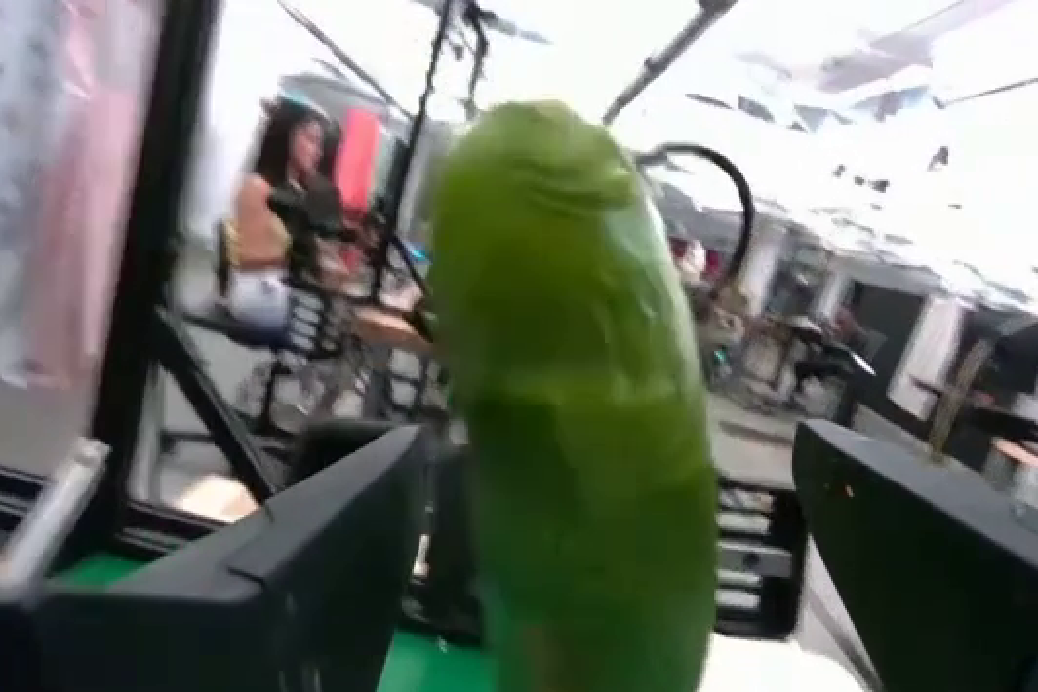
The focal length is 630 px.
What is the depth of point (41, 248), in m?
2.903
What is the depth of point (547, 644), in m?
0.095
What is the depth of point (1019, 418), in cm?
350.6
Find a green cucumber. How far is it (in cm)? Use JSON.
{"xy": [566, 340], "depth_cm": 8.8}
